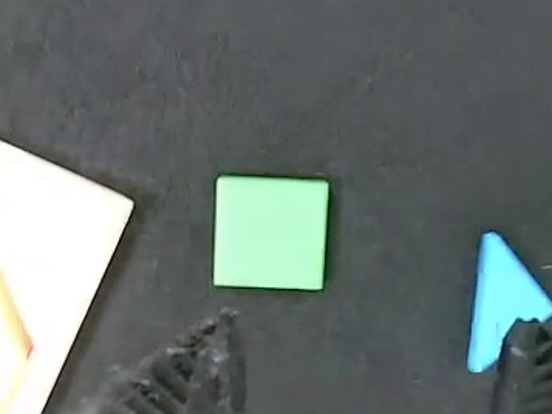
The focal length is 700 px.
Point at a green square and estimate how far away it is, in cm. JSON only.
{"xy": [272, 235], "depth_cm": 22.7}
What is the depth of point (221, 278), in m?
0.230
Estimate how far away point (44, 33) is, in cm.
21.9
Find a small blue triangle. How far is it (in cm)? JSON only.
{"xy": [500, 297], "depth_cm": 23.4}
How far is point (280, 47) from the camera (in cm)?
22.3
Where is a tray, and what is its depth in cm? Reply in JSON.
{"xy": [36, 212], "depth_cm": 22.9}
